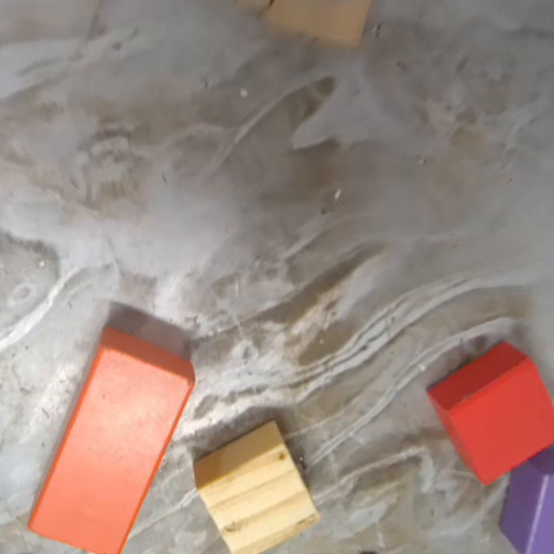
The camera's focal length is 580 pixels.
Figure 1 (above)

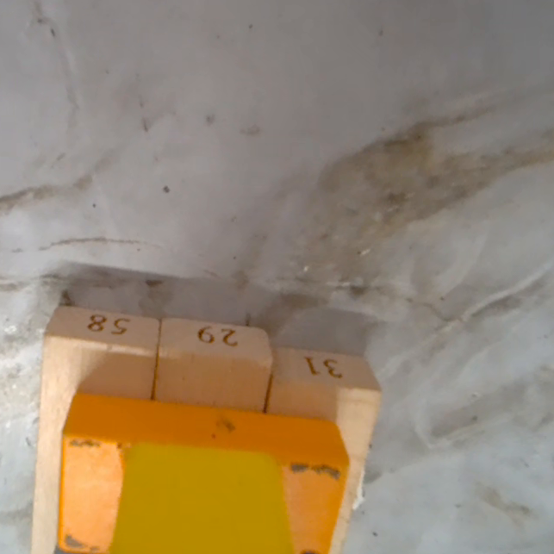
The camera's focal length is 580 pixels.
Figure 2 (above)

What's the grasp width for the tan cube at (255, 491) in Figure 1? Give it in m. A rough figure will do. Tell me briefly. 0.03 m wide.
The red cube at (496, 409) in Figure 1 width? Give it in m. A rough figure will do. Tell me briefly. I'd put it at 0.03 m.
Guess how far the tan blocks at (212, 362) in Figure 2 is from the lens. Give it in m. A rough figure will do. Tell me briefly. That's 0.12 m.
